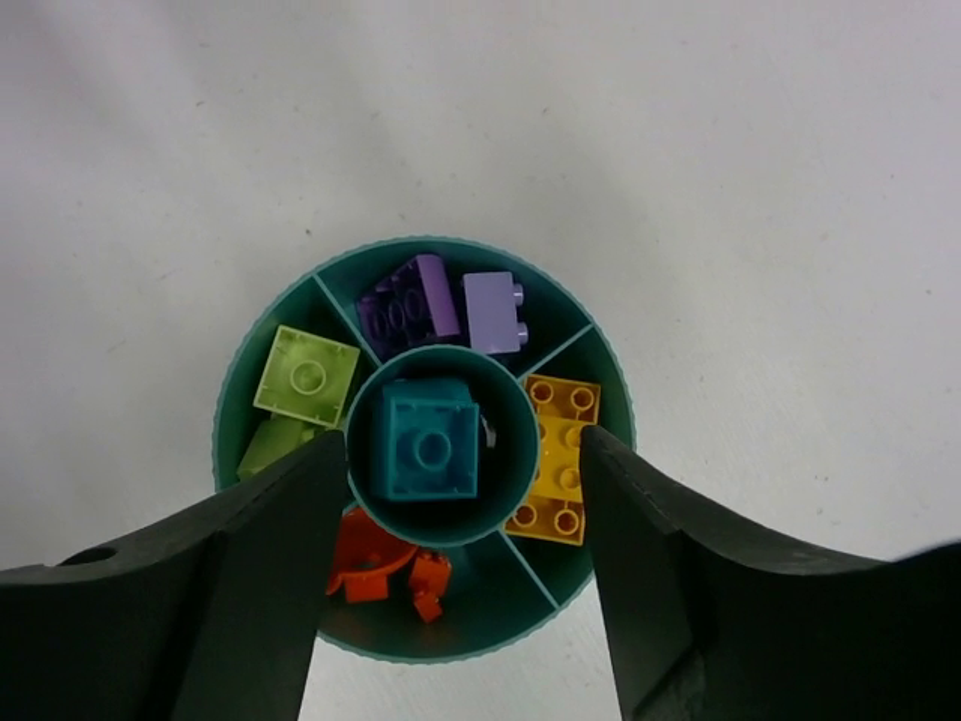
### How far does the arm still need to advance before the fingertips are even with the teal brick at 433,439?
around 0.025 m

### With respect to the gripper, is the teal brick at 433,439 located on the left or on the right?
left

